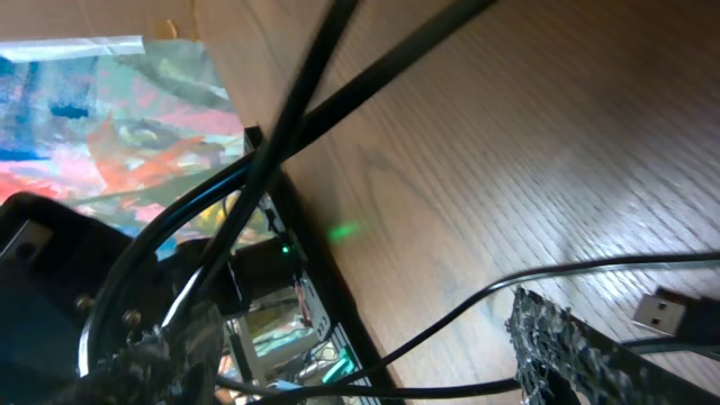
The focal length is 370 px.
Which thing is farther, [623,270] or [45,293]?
[623,270]

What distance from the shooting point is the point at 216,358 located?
0.284 feet

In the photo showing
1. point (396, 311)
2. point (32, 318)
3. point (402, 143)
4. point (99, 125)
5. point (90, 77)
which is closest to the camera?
point (32, 318)

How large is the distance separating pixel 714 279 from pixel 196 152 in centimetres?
112.1

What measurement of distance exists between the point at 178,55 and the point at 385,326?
807 mm

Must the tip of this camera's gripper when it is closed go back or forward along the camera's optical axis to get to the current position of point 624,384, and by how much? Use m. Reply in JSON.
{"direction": "back", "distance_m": 0.037}

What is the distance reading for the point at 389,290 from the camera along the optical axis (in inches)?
12.46

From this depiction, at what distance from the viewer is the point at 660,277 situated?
13.2 centimetres

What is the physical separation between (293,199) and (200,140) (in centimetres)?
69.0

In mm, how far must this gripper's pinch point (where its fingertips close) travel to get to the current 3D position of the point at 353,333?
303

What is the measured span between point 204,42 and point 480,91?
2.546 ft

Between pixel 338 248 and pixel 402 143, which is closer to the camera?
pixel 402 143

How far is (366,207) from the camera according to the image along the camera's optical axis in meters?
0.32

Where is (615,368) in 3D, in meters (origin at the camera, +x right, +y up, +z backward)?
(0.044, -0.029, -0.062)

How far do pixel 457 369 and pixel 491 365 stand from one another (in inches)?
1.50

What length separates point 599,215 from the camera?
146 mm

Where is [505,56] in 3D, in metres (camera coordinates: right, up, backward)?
(0.068, 0.066, -0.166)

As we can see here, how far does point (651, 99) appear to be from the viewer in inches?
4.78

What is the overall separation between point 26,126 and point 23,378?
94.2cm

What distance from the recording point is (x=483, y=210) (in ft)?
0.66

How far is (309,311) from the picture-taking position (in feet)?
1.41

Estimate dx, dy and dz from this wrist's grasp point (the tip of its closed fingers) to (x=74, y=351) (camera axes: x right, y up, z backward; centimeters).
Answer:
(-8.9, -1.3, -1.9)

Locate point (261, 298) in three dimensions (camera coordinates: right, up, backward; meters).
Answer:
(-0.108, -0.111, -0.413)

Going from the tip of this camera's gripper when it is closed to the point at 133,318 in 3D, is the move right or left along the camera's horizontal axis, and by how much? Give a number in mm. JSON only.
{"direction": "left", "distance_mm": 85}

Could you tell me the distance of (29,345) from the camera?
0.375 feet

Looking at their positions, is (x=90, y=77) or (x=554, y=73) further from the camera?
(x=90, y=77)

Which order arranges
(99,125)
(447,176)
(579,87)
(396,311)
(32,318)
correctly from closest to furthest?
(32,318) → (579,87) → (447,176) → (396,311) → (99,125)
